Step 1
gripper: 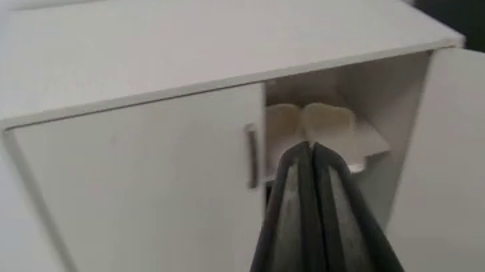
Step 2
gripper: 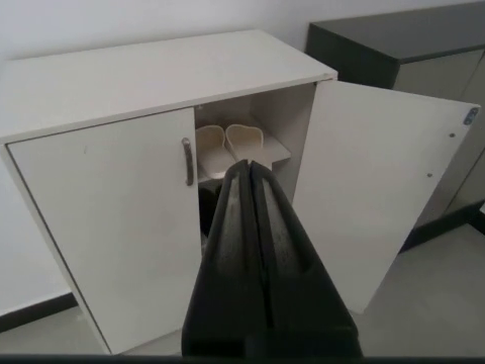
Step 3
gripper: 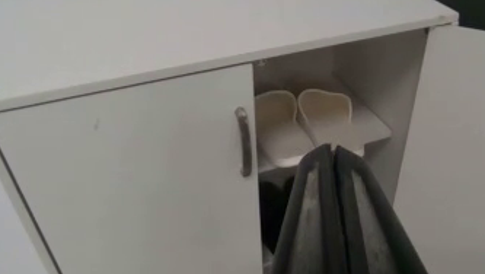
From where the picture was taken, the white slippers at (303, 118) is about 63.5 cm away.
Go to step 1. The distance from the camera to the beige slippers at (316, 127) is 60.5 cm.
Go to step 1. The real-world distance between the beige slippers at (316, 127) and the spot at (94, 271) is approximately 33.3 cm.
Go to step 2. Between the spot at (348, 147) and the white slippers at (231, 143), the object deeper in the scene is the white slippers at (231, 143).
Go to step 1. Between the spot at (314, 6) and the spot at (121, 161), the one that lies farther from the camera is the spot at (314, 6).
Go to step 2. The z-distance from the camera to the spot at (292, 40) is 71.8 cm.
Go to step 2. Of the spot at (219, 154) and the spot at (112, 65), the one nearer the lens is the spot at (112, 65).
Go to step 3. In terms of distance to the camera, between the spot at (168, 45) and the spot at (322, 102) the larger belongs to the spot at (322, 102).
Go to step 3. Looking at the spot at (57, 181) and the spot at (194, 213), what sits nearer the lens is the spot at (57, 181).
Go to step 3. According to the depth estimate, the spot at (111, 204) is 45.2 cm from the camera.
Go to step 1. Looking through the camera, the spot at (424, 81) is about 48.1 cm away.
